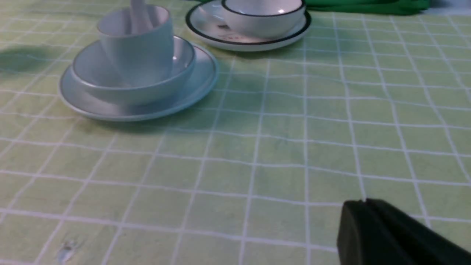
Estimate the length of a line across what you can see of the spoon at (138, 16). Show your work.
Physical size ≈ 1.9 cm
Opposite edges: (130, 17), (148, 15)
Size in the image = √((148 − 130)² + (17 − 15)²) = 18 px
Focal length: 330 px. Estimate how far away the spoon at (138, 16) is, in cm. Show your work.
Distance = focal length × physical size / size in the image = 330 × 1.9 / 18 = 34.8 cm
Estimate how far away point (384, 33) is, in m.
0.522
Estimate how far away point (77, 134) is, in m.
0.338
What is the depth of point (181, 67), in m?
0.361
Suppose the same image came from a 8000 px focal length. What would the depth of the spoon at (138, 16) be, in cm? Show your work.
Distance = focal length × physical size / size in the image = 8000 × 1.9 / 18 = 844.4 cm
